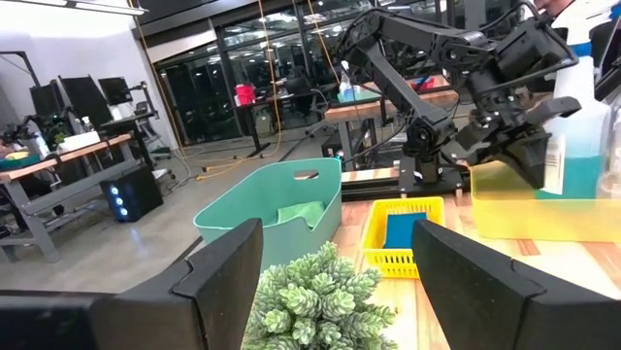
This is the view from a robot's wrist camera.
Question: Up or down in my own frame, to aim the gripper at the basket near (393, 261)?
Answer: Down

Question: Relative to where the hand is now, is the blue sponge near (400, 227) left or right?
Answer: Right

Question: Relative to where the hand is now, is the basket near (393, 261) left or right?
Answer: Right

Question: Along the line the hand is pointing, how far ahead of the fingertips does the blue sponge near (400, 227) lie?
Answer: 35.3 cm

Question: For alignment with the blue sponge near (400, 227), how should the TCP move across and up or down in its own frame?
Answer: Right 13.0 cm, down 19.4 cm

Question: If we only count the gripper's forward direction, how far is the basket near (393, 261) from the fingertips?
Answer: 26.2 cm

